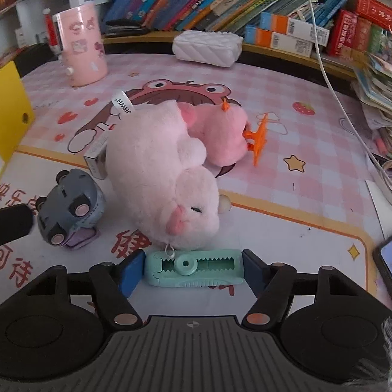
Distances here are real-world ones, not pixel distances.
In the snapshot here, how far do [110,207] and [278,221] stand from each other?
0.146 metres

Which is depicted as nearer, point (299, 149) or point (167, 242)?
point (167, 242)

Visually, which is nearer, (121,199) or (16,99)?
(121,199)

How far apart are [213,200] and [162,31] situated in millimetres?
550

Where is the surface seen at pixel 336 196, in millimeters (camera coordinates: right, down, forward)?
(143, 0, 197)

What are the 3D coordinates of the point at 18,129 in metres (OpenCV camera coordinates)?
(-0.268, -0.102, 0.251)

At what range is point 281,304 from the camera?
0.206 ft

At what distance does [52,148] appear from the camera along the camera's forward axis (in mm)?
241

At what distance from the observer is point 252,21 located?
0.377m

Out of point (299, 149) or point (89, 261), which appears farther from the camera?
point (299, 149)

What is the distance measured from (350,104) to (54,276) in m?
0.479

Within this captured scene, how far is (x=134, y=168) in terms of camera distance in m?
0.135

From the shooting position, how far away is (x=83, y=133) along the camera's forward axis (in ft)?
0.843

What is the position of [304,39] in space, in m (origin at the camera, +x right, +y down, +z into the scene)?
(0.221, -0.319, 0.335)

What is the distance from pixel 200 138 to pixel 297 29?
0.366 meters

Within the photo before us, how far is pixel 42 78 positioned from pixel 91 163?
1.526ft

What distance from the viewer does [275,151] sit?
234 millimetres

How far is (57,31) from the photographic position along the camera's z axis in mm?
251

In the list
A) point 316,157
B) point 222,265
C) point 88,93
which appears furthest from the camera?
point 88,93

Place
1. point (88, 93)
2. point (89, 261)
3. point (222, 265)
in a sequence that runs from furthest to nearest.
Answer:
point (88, 93) → point (89, 261) → point (222, 265)

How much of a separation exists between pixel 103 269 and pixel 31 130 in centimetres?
31.6

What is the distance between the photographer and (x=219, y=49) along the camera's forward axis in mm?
336

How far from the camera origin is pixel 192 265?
13.7 centimetres
